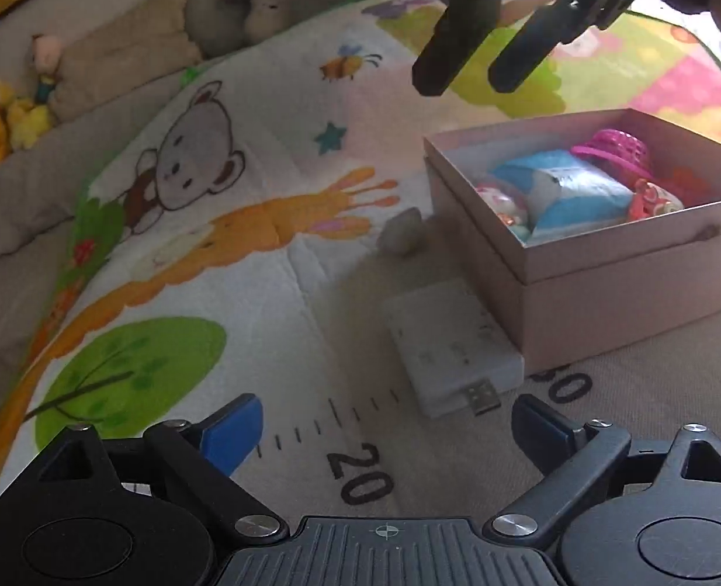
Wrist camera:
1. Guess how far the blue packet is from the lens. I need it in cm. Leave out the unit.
24.8
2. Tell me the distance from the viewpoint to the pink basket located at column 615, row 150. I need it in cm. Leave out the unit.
27.3
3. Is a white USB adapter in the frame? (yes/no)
Yes.
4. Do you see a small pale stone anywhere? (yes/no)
Yes.
